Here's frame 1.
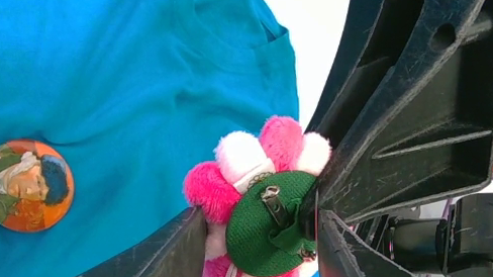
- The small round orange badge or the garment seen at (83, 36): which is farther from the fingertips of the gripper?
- The garment.
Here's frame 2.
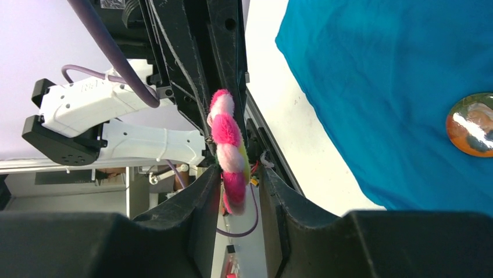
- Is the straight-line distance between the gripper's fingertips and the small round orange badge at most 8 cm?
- Nope.
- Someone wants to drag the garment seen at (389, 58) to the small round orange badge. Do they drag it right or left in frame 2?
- Right.
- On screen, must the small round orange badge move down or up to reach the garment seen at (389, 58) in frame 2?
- Up.
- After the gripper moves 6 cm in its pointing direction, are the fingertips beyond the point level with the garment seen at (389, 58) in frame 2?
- Nope.
